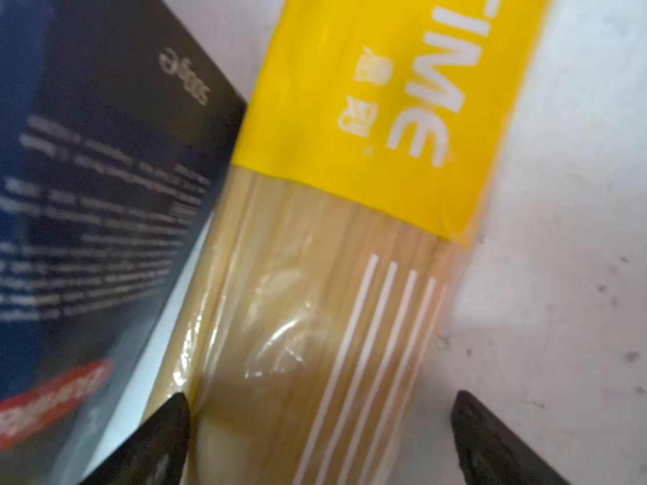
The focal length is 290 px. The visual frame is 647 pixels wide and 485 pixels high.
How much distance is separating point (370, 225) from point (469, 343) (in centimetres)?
5.1

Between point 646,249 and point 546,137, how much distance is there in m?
0.04

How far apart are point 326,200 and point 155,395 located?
78 mm

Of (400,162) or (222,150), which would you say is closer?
(400,162)

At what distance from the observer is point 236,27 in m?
0.12

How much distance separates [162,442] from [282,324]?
42 mm

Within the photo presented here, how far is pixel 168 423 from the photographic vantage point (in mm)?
80

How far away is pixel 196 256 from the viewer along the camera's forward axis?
113mm

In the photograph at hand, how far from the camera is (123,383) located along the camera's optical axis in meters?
0.11

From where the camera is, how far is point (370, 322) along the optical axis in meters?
0.08

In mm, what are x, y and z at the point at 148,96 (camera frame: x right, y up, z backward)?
(-41, 32, -67)

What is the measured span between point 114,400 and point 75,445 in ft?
0.05

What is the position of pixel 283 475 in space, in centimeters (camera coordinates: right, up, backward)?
(-1.1, -5.9, -8.0)

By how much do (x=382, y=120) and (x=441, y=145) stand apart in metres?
0.02

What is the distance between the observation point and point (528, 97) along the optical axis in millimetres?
97

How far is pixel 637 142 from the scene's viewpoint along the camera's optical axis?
9.2 cm

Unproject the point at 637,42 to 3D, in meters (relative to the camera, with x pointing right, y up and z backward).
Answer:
(0.098, 0.059, -0.094)

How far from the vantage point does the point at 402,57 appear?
7.9 centimetres

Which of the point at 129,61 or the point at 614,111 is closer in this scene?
the point at 129,61

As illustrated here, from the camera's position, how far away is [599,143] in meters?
0.09

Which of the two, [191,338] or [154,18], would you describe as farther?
[191,338]
